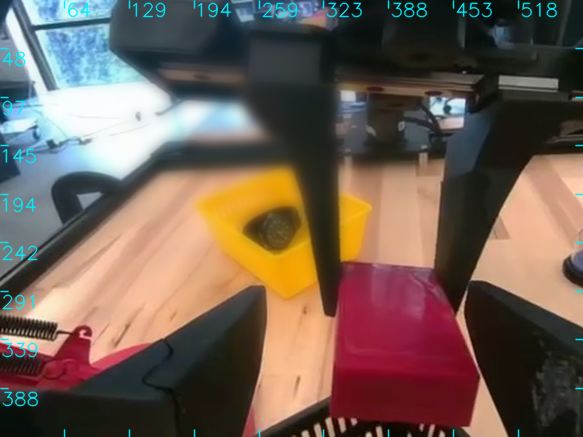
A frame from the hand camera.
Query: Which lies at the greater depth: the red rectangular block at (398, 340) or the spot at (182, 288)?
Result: the spot at (182, 288)
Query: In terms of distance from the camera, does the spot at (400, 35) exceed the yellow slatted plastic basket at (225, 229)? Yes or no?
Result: no
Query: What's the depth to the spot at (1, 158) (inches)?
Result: 132.8 inches
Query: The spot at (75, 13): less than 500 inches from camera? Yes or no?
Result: yes
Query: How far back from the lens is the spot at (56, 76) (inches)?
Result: 194.3 inches
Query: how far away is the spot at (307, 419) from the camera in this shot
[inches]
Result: 8.4 inches
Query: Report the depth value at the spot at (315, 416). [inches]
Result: 8.4 inches
